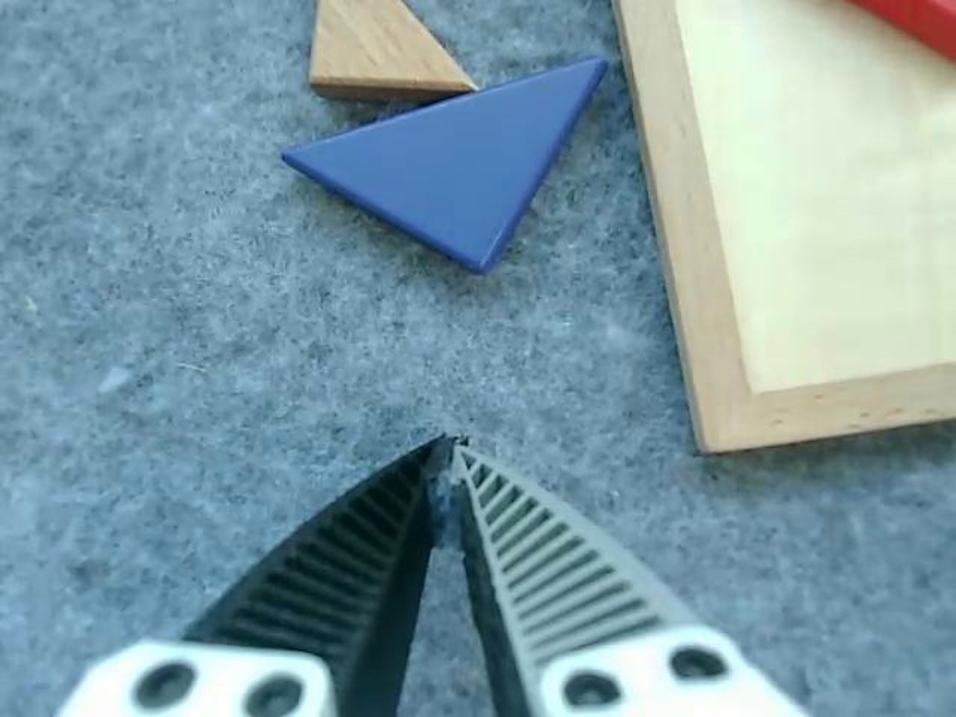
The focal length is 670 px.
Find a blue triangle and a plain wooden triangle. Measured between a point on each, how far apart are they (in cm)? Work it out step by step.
Blue triangle: at (457, 163), depth ~ 12.7 cm
Plain wooden triangle: at (380, 53), depth ~ 13.2 cm
Difference across the image ~ 2.7 cm
Depth difference = 13.2 - 12.7 = 0.5 cm
Distance = sqrt(difference across the image**2 + depth difference**2) = sqrt(2.7**2 + 0.5**2) = 2.7 cm
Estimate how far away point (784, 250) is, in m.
0.125
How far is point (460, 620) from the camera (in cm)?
13.1
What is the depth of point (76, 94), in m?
0.147
